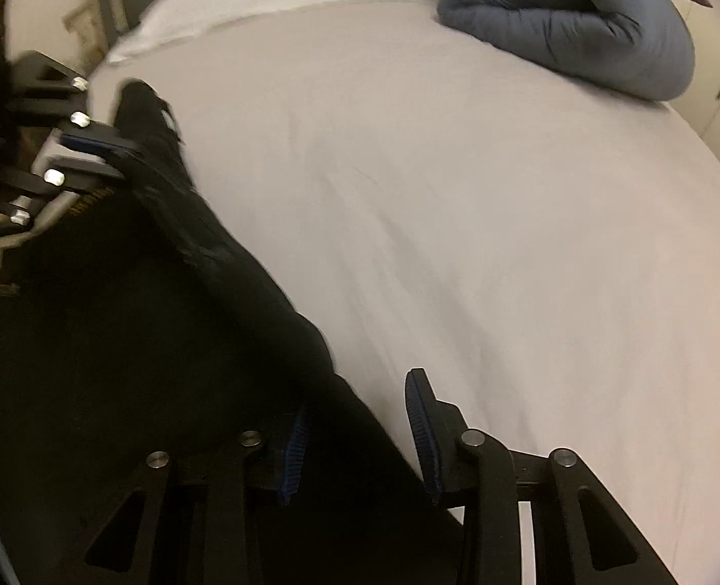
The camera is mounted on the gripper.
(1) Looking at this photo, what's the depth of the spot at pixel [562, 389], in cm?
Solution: 17 centimetres
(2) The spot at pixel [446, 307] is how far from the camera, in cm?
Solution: 20 centimetres
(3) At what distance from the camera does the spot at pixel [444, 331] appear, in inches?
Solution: 8 inches
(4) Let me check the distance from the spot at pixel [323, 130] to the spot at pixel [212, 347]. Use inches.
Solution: 9 inches
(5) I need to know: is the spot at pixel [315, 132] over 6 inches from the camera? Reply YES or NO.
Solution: YES
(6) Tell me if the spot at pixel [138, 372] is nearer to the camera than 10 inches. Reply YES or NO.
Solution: YES
